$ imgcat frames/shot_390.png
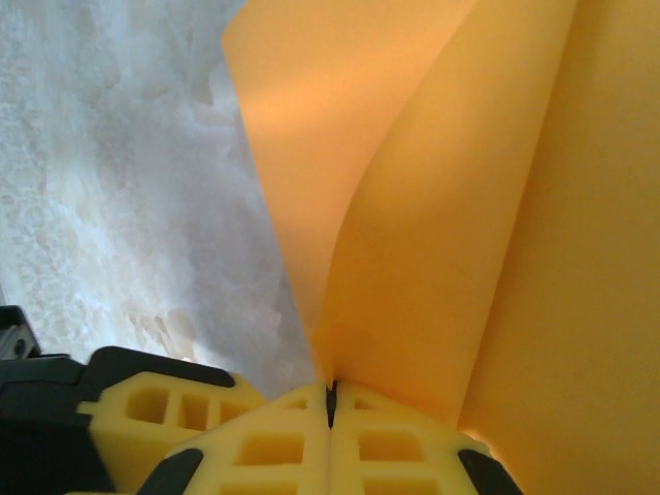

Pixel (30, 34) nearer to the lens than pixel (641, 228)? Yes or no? no
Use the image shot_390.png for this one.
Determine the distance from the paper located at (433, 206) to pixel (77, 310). 308 millimetres
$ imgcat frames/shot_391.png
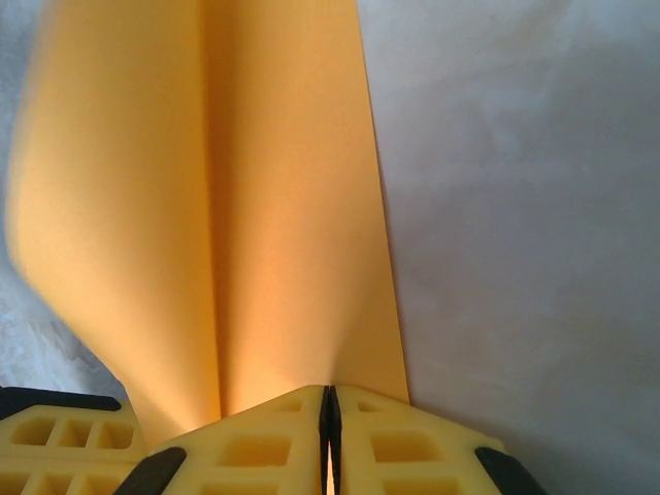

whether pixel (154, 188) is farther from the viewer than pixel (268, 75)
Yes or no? yes
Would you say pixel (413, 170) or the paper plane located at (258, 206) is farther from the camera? the paper plane located at (258, 206)
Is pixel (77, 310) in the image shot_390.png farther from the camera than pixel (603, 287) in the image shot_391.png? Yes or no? yes
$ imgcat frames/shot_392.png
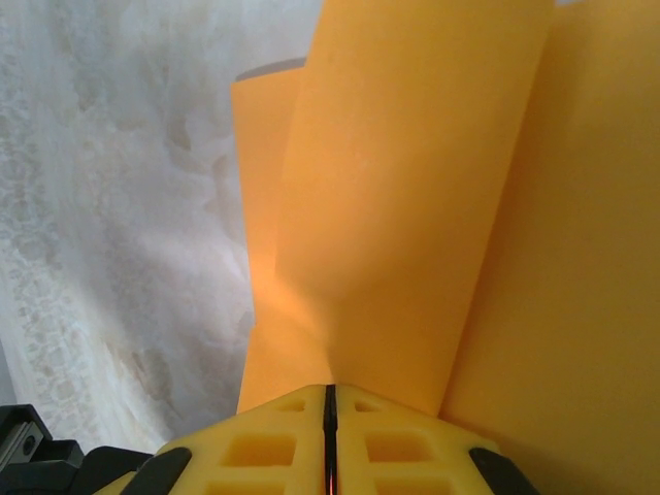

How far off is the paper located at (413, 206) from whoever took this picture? 70 millimetres
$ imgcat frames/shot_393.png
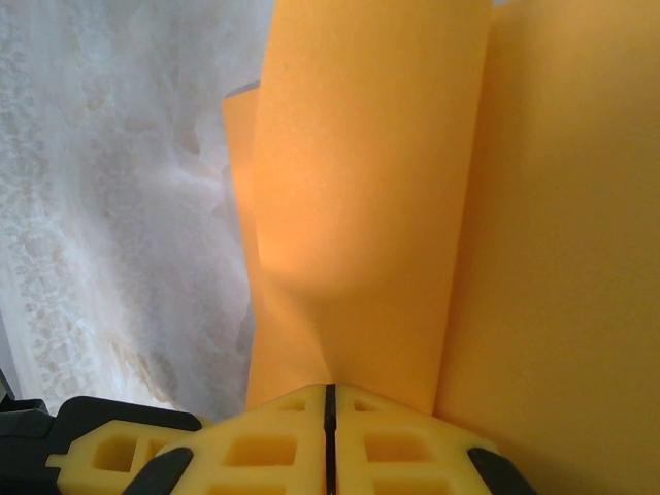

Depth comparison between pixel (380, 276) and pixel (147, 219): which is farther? pixel (147, 219)
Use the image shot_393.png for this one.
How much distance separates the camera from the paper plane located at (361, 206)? 71 millimetres
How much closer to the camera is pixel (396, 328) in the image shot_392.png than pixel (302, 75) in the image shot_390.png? 22 millimetres
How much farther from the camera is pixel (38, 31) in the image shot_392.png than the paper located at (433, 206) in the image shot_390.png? 101 millimetres
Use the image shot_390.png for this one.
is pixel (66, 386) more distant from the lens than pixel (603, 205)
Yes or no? yes
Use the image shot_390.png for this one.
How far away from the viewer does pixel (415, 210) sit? 83 millimetres
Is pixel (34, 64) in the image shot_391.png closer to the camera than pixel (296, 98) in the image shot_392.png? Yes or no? no
